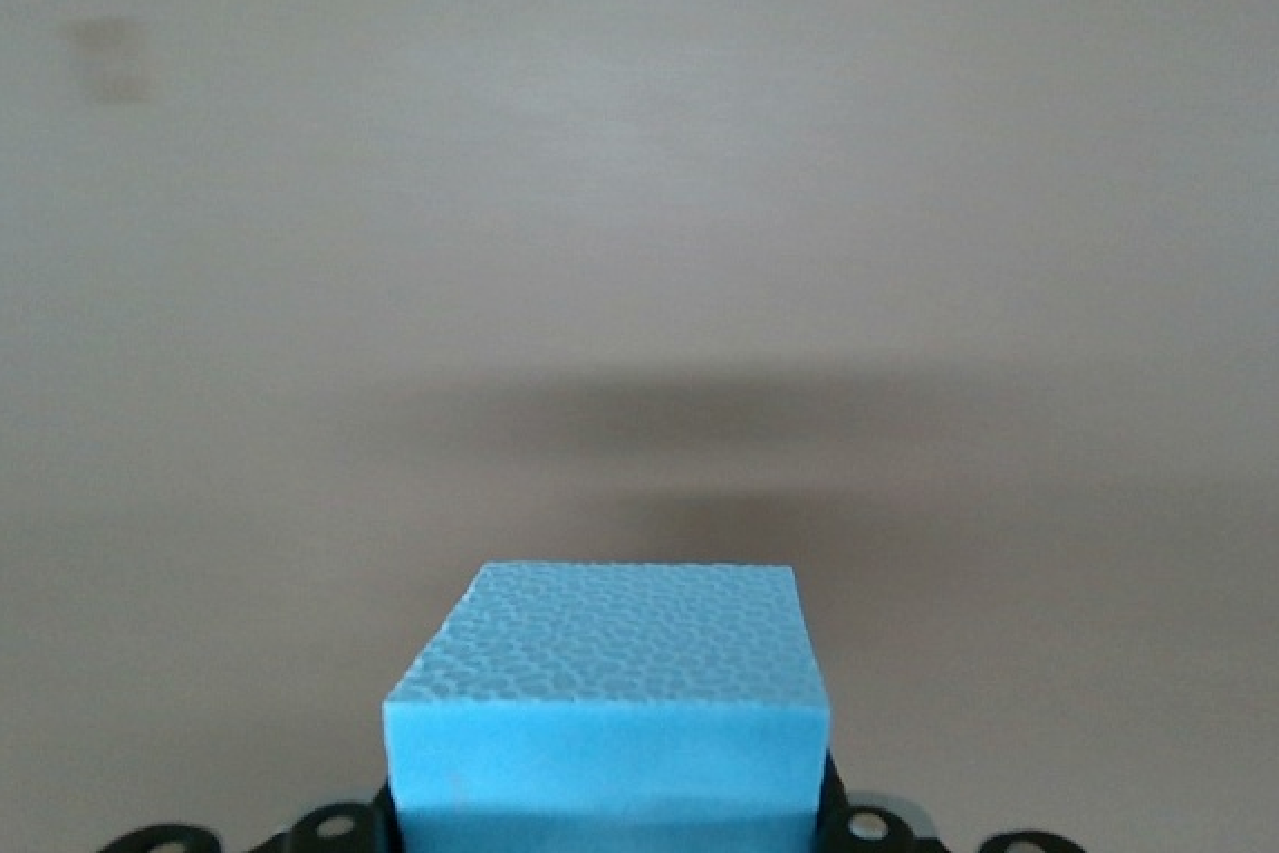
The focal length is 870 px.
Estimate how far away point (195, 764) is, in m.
0.341
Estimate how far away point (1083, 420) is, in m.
0.318
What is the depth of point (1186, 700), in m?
0.341
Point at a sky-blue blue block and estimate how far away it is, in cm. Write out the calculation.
Position in the image: (608, 729)
Edges: (389, 752), (826, 752)
Size in pixels = 826 - 389 = 437 px
Actual size: about 6.0 cm
Distance = focal length * actual size / size in pixels = 870 * 6.0 / 437 = 11.9 cm
